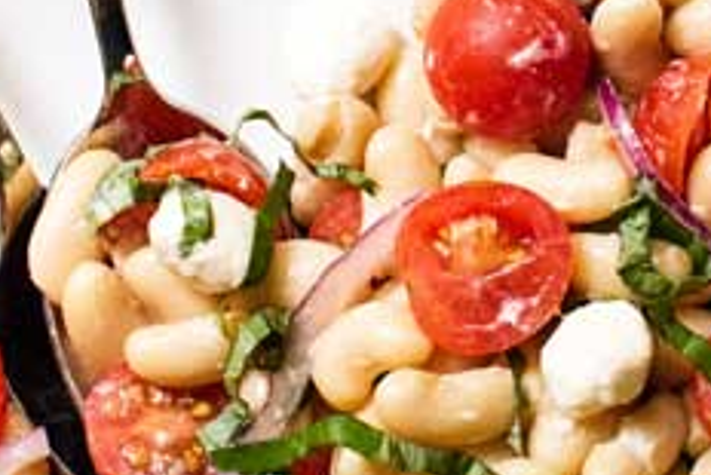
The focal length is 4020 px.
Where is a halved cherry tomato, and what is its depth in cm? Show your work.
Position in the image: (482, 265)
Endpoints: (464, 357), (501, 182)
Apparent size = sqrt((501 - 464)^2 + (357 - 182)^2) = 179 px
True size: about 2.6 cm
Depth = focal length * true size / apparent size = 4020 * 2.6 / 179 = 58.4 cm
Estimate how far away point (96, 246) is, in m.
0.594
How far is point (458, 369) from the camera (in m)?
0.591
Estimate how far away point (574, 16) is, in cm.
59.7
